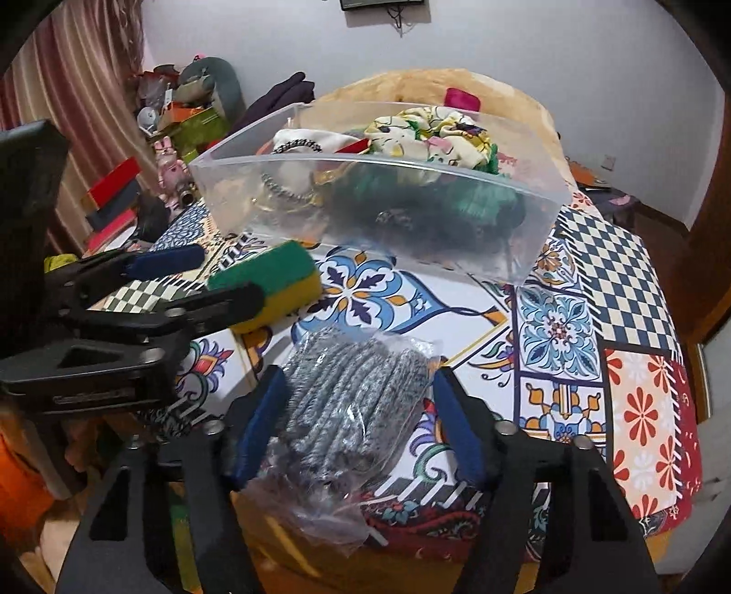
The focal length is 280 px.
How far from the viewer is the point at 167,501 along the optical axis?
5.3 cm

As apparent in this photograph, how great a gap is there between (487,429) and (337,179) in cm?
14.4

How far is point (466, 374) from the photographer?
0.134 metres

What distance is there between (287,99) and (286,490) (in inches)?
37.67

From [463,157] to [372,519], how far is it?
18.9cm

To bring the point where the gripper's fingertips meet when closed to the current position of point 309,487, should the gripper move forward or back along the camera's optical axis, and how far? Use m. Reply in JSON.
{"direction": "back", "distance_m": 0.036}

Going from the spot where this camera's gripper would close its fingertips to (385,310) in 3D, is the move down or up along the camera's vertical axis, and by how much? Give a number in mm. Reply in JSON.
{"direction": "up", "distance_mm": 32}

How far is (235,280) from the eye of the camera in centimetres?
14.8

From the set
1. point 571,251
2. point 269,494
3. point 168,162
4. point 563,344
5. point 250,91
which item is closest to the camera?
point 269,494

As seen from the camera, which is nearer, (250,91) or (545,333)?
(545,333)

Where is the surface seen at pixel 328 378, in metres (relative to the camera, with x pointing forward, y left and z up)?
(0.117, 0.012, -0.032)

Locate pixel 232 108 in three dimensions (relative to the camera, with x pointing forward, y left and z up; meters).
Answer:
(1.296, 0.758, 1.188)

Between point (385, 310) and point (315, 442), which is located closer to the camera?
point (315, 442)

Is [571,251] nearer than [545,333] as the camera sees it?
No

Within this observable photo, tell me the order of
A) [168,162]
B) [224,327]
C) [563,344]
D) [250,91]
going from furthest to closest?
1. [250,91]
2. [168,162]
3. [563,344]
4. [224,327]

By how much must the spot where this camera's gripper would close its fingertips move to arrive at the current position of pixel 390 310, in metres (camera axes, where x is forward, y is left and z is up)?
(0.036, -0.019, 0.032)

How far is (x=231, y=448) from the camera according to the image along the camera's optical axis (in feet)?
0.222

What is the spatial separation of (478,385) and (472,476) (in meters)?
0.072

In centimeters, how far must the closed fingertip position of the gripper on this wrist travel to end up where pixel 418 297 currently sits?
6.7

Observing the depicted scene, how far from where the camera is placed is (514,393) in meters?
0.124

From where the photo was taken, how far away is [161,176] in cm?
86.4

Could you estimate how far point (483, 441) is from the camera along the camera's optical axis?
0.225 ft

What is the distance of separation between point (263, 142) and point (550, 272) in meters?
0.278

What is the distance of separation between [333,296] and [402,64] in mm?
1478

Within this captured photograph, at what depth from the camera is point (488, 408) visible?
8.3 centimetres

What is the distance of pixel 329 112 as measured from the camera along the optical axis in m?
0.253

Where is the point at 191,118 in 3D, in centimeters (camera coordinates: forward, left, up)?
(111.9, 92.0, 102.6)
